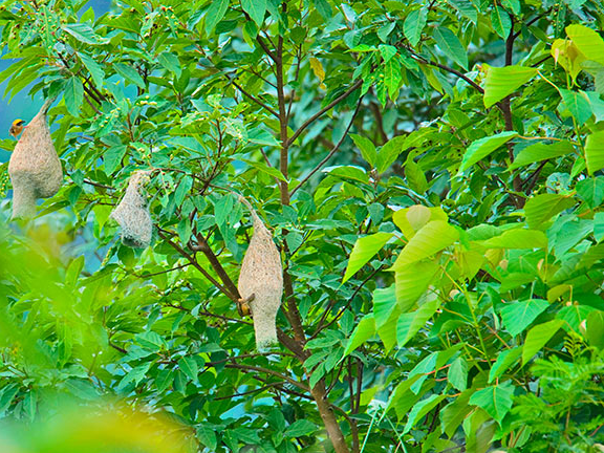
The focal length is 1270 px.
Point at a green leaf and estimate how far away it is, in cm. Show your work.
Location: (426, 243)
Edges: (390, 267), (454, 227)
Span in pixels = √((454 - 390)² + (267 - 227)²) = 75 px
Physical span ≈ 15.0 cm
Depth = focal length × physical span / span in pixels = 1270 × 15.0 / 75 = 254.0 cm
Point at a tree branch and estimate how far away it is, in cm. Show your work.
Location: (332, 150)
Edges: (293, 193), (362, 99)
Span in pixels = √((362 - 293)² + (193 - 99)²) = 117 px
Physical span ≈ 32.5 cm
Depth = focal length × physical span / span in pixels = 1270 × 32.5 / 117 = 352.8 cm
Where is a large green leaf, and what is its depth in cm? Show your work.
Location: (517, 239)
Edges: (478, 242), (547, 238)
Span in pixels = √((547 - 478)² + (242 - 238)²) = 69 px
Physical span ≈ 13.8 cm
Depth = focal length × physical span / span in pixels = 1270 × 13.8 / 69 = 254.0 cm
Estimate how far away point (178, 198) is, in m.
3.023
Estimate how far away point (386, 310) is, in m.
2.596
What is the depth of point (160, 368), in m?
3.384
